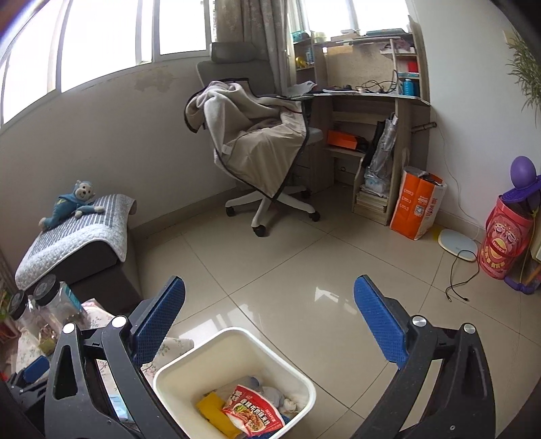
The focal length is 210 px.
Question: What's the camera depth reading for the spot at pixel (386, 377)? Reply in plain English.
Answer: The depth of the spot at pixel (386, 377) is 0.398 m.

Question: Estimate the true distance between the spot at pixel (150, 242) and the spot at pixel (147, 248). Reply in plain English.
Answer: distance from the spot at pixel (150, 242) to the spot at pixel (147, 248) is roughly 0.063 m

Question: Find the distance between the spot at pixel (295, 236) and the spot at pixel (193, 207). Reply in plain English.
Answer: The actual distance between the spot at pixel (295, 236) and the spot at pixel (193, 207) is close to 0.707 m.

Question: i need the depth for the spot at pixel (186, 129)
Reply in plain English.
Answer: The spot at pixel (186, 129) has a depth from the camera of 1.107 m.

Question: Which object, the spot at pixel (285, 383) or the spot at pixel (295, 236), has more distance to the camera? Reply in plain English.
Answer: Ranking the spot at pixel (285, 383) and the spot at pixel (295, 236) by depth, the farther comes out as the spot at pixel (295, 236).

Question: What's the straight distance from the spot at pixel (285, 383) over to the spot at pixel (386, 377)? Reply in plain English.
Answer: The 3D distance between the spot at pixel (285, 383) and the spot at pixel (386, 377) comes to 0.325 m.

Question: Need the closer of the spot at pixel (147, 248) and the spot at pixel (193, 207) to the camera. Reply in plain English.
Answer: Out of the spot at pixel (147, 248) and the spot at pixel (193, 207), closest to the camera is the spot at pixel (147, 248).

Question: Estimate the camera's range to the spot at pixel (150, 242). Reply in plain English.
Answer: The distance between the lens and the spot at pixel (150, 242) is 1.102 m.

